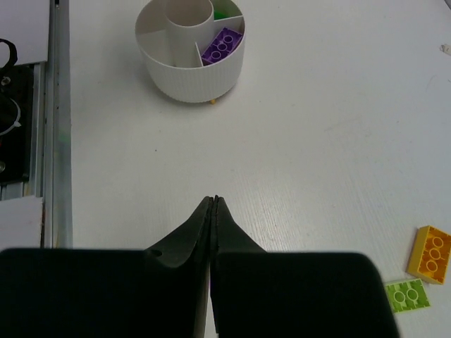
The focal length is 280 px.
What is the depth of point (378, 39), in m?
0.485
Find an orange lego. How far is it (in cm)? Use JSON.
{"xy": [430, 257], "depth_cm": 33.5}
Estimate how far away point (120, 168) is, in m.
0.394
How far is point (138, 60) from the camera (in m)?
0.462
